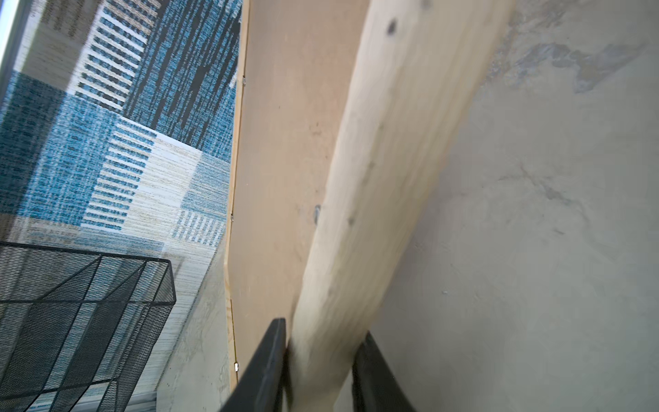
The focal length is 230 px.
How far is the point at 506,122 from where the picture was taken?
0.178 m

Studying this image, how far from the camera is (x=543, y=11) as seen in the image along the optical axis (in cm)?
18.0

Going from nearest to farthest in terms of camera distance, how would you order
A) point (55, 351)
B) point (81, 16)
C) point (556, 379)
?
point (556, 379) < point (81, 16) < point (55, 351)

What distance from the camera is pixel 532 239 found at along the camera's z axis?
0.148 metres

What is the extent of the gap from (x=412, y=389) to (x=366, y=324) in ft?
0.496

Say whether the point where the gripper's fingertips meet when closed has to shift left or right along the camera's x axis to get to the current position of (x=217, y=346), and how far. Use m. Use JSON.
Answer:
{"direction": "left", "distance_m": 0.178}

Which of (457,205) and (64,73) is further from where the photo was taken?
(64,73)

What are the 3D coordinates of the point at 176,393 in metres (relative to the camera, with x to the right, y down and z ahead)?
(-0.300, 0.386, 0.490)

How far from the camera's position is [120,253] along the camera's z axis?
48.9 cm

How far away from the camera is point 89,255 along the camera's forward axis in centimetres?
43.6

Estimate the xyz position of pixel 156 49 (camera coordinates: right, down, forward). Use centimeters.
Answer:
(-28.8, -25.1, 41.4)

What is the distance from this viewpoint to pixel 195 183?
516 millimetres

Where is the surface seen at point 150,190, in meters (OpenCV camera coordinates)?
(-0.346, -0.019, 0.477)

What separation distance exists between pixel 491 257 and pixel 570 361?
0.059 m

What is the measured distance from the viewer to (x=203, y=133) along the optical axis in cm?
49.1

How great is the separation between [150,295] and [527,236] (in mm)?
644

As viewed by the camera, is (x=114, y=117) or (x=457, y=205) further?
(x=114, y=117)

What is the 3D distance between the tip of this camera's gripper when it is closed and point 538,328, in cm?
13.8

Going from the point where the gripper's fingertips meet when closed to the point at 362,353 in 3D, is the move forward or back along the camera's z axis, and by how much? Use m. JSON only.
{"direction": "back", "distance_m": 0.022}

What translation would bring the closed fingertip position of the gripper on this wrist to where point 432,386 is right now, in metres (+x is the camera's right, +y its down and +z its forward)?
(0.083, 0.073, 0.070)

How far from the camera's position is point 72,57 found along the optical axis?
36.6 centimetres

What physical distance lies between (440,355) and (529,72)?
20.8cm

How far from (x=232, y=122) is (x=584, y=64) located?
1.698 ft

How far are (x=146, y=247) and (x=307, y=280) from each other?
581 millimetres

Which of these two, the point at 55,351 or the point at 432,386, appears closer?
the point at 432,386

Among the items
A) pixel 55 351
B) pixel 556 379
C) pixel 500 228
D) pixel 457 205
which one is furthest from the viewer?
pixel 55 351

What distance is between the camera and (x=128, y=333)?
52.0 cm
